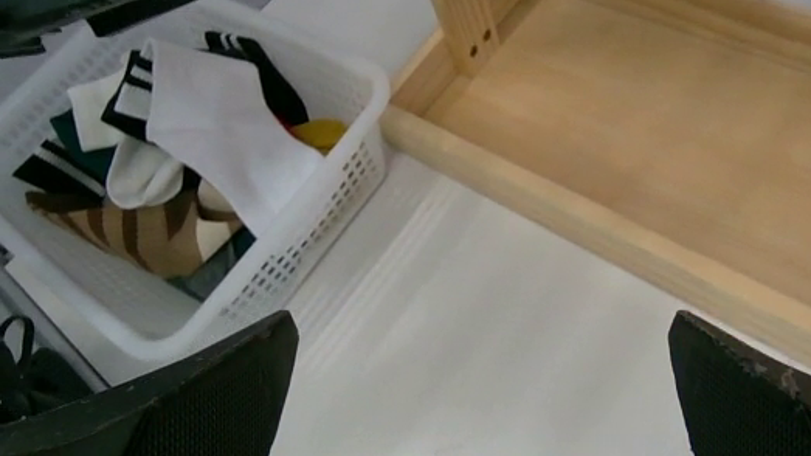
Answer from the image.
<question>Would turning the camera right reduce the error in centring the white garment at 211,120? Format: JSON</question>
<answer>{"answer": "no"}</answer>
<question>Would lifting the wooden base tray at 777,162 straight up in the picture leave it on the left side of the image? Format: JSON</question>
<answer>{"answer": "no"}</answer>
